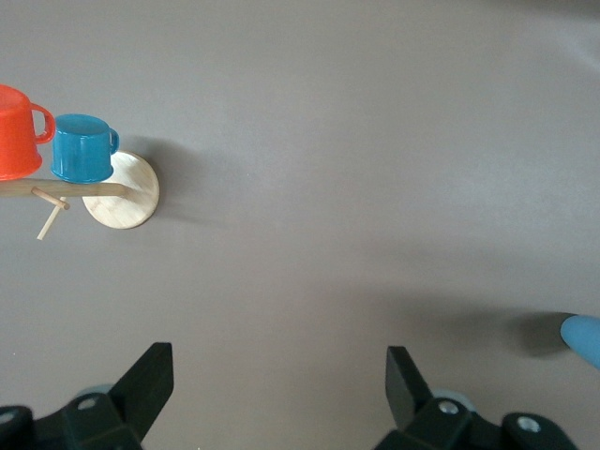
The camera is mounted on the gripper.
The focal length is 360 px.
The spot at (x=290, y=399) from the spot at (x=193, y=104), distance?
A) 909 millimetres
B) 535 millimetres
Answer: B
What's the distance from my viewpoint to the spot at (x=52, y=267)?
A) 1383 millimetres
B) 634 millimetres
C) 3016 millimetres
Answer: B
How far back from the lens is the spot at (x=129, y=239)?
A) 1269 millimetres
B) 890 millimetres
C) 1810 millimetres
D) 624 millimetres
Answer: D
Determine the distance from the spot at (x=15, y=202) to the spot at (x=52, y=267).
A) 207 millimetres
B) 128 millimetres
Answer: B
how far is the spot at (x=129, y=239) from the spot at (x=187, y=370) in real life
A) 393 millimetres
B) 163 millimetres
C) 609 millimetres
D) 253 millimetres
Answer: D
